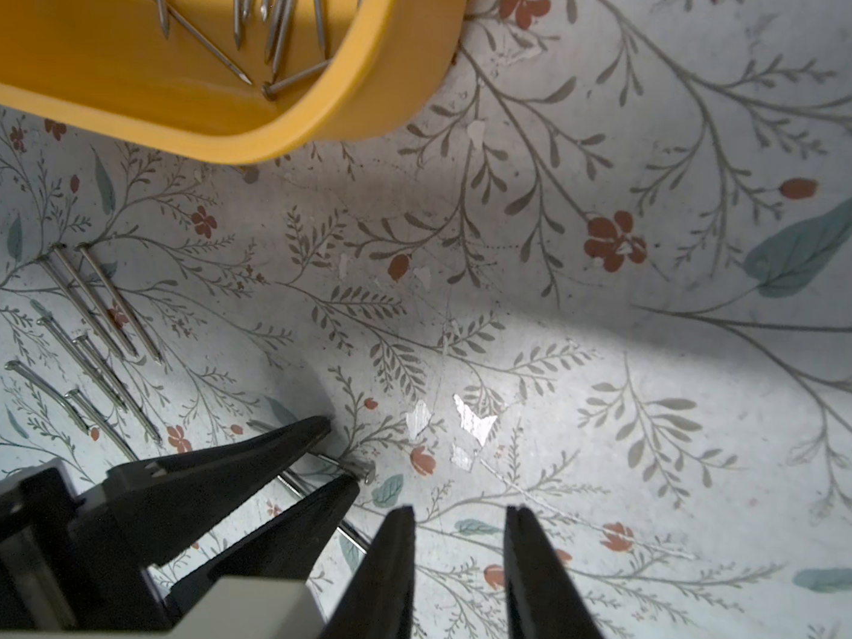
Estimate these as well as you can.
distance camera the smooth mustard-yellow plastic tub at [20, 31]
Measure in centimeters. Just the number.
=> 18.4
Left/right offset of the smooth mustard-yellow plastic tub with respect to the end effector in centimeters? Just the number. Count right as positive.
=> -20.4
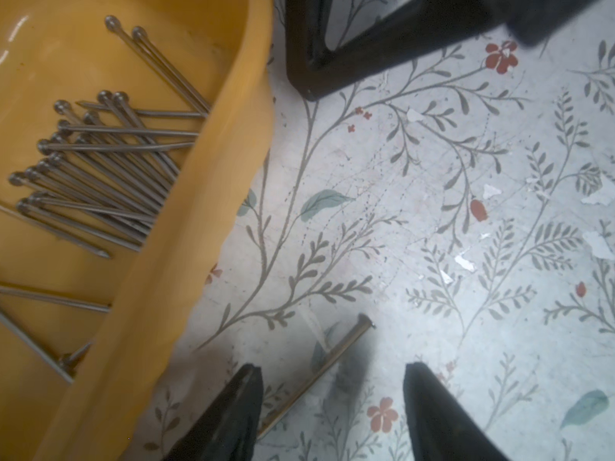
distance camera the nail at [34, 344]
Measure in centimeters. Just the number.
=> 11.3
Left/right offset of the smooth mustard-yellow plastic tub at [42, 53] with respect to the end effector in centimeters? Just the number. Count right as positive.
=> -14.3
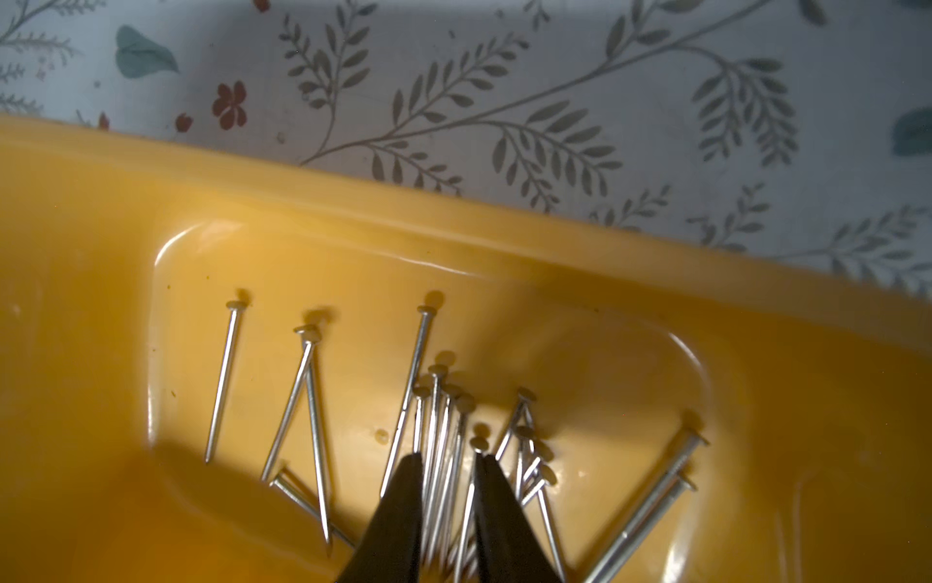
distance camera the smooth mustard-yellow plastic tub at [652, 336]
Measure in centimeters. Just the number.
=> 9.9
Left/right offset of the nail at [428, 312] with respect to the end effector in centimeters? Just the number. Count right as positive.
=> -0.9
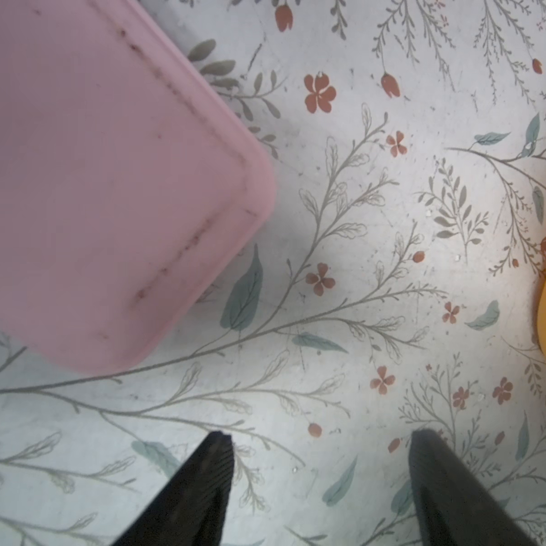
distance camera the pink case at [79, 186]
Measure in centimeters. Just the number.
=> 8.4
Left/right offset of the pink case with respect to the end effector in centimeters? Just the number. Use signs: + is right.
=> -6.6
